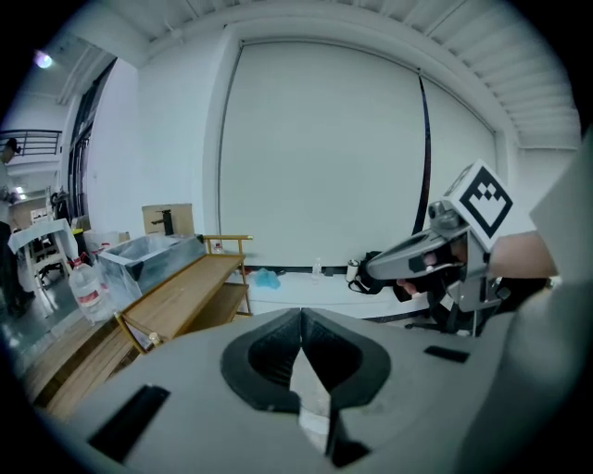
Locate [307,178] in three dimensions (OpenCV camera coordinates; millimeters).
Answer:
(70, -420, 953)

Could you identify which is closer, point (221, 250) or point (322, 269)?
point (221, 250)

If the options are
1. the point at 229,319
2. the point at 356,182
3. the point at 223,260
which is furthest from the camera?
the point at 356,182

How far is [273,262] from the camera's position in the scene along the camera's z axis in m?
1.12

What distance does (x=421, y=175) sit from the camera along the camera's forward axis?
92.6 cm

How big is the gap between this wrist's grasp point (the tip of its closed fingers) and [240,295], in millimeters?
869

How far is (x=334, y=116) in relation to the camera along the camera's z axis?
0.82 metres

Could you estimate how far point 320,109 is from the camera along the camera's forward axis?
811 mm

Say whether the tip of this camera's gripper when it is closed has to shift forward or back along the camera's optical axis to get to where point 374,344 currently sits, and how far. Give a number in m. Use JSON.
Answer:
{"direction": "back", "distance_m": 0.060}

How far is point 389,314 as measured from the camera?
3.499 ft

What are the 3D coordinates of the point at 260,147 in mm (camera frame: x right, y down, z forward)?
(-264, -646, 890)

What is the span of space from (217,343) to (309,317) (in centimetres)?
6.4

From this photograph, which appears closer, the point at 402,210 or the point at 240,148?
the point at 240,148

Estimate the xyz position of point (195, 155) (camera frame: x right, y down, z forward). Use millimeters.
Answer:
(-676, -540, 732)

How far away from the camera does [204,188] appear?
2.682 ft

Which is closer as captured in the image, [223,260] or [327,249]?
[223,260]

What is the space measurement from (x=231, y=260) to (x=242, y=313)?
1.642ft

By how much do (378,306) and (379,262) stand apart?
1.21 meters

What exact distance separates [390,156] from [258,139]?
1.03m

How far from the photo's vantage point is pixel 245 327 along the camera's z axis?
0.07 meters

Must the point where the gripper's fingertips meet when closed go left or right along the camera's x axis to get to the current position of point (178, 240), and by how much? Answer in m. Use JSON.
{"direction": "left", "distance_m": 0.731}

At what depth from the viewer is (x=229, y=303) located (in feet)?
2.44

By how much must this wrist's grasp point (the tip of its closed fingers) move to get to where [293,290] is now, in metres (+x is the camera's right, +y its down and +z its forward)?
(-0.039, 0.355, 0.908)

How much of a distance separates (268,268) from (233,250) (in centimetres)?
32.2

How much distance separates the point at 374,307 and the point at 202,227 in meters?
1.50

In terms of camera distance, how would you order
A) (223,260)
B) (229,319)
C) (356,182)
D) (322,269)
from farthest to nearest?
1. (322,269)
2. (356,182)
3. (223,260)
4. (229,319)

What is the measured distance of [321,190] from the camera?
0.97 meters
